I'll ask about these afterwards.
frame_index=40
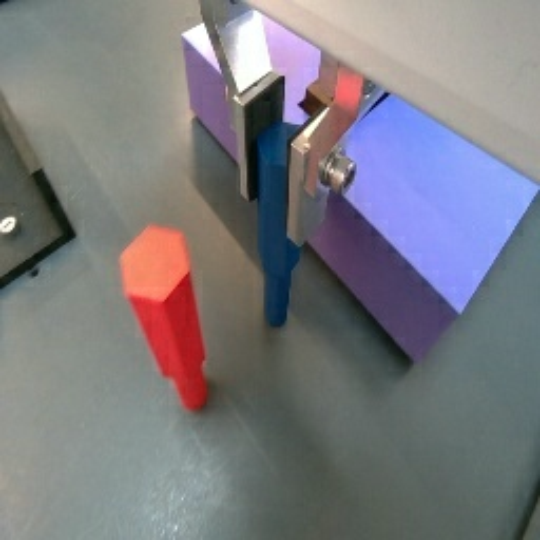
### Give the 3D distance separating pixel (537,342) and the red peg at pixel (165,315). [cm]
Roughly 23.6 cm

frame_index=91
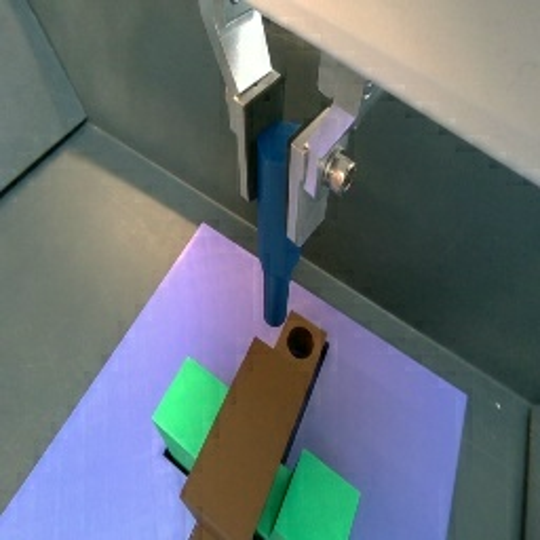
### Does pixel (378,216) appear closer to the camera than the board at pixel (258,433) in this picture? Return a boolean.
False

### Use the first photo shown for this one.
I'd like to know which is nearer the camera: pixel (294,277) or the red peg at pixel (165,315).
The red peg at pixel (165,315)

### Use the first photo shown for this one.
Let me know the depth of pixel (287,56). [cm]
Roughly 23.5 cm

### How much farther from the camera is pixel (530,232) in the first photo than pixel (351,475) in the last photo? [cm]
4.5 cm

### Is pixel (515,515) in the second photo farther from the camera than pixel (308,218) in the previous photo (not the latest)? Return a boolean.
True

